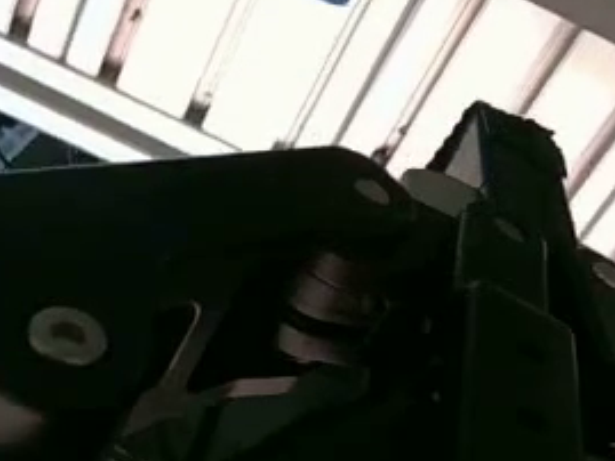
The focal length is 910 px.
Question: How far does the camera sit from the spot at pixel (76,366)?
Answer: about 7.7 centimeters

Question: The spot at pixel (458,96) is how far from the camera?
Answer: about 37.8 centimeters

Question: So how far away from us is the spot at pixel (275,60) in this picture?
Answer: about 38.6 centimeters

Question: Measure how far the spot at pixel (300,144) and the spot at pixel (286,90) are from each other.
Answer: about 3.2 centimeters

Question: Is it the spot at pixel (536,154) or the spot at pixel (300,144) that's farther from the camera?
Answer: the spot at pixel (300,144)

